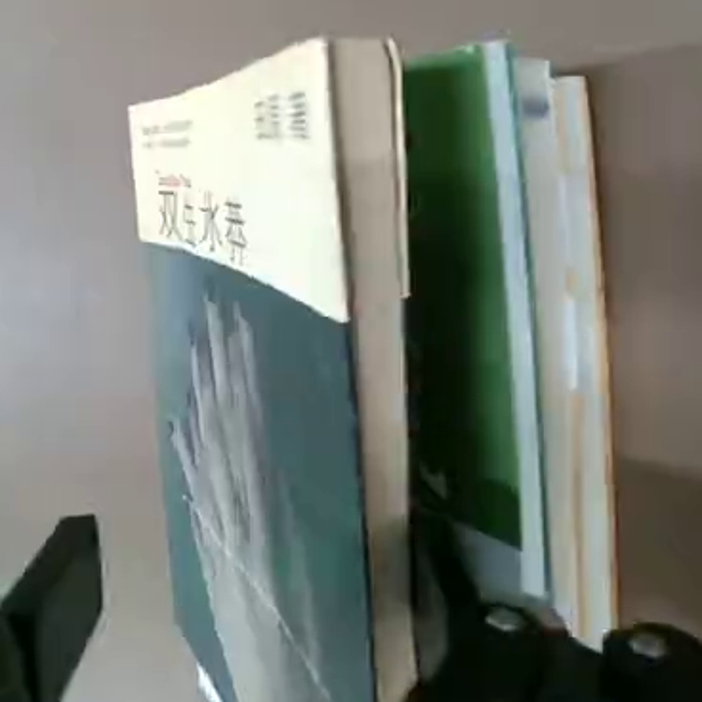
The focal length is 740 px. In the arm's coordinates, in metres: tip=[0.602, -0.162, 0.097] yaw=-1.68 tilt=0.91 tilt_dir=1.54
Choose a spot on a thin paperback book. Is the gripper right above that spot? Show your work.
Thin paperback book: at (260, 386)
Where the gripper would land: (314, 511)
Error right in the image ≈ -0.029 m
Error up in the image ≈ 0.020 m
Image right, in the arm's axes = (cos(yaw), sin(yaw)) = (cos(-1.68), sin(-1.68)) = (-0.109, -0.994)
Image up, in the arm's axes = (-sin(yaw), cos(yaw)) = (0.994, -0.109)
Move = error right × image right + error up × image up = -0.029 × (-0.109, -0.994) + 0.020 × (0.994, -0.109) = (0.023, 0.027) m
Goal = tip + move = (0.602, -0.162) + (0.023, 0.027) = (0.625, -0.135) m
Length of the move = √(0.023² + 0.027²) = 0.035 m
Lined up (within 0.02 m)? 0.035 ≥ 0.02, so no
